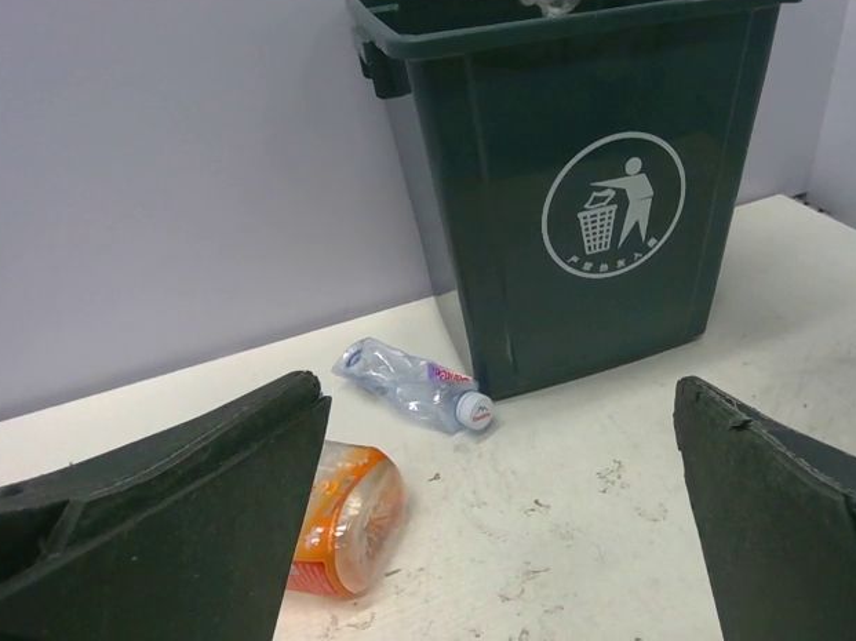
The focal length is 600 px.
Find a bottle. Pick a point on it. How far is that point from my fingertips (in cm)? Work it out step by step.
Where the fingertips would meet: at (495, 385), depth: about 14.9 cm
Bottle: at (436, 396), depth: about 56.1 cm
Forward = object depth - fingertip depth = 56.1 - 14.9 = 41.2 cm
Right of the fingertips: about -7.0 cm
Down from the fingertips: about 5.7 cm
Total distance = sqrt(forward^2 + right^2 + down^2) = sqrt(41.2^2 + (-7.0)^2 + 5.7^2) = 42.2 cm
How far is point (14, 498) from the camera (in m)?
0.071
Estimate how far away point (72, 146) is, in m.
0.533
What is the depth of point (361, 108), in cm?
61.7
